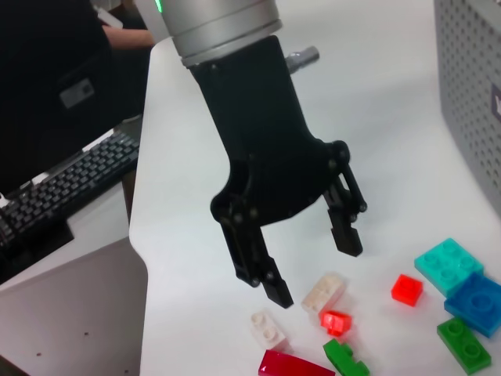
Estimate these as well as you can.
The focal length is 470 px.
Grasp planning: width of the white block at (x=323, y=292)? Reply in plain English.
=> 1.7 centimetres, roughly.
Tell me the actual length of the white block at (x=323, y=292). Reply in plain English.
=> I'd guess 3.3 centimetres.
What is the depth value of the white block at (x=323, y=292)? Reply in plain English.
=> Close to 34.0 centimetres.
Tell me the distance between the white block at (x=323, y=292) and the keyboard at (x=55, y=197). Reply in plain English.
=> I'd say 66.6 centimetres.
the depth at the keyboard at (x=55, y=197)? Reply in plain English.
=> I'd estimate 86.2 centimetres.
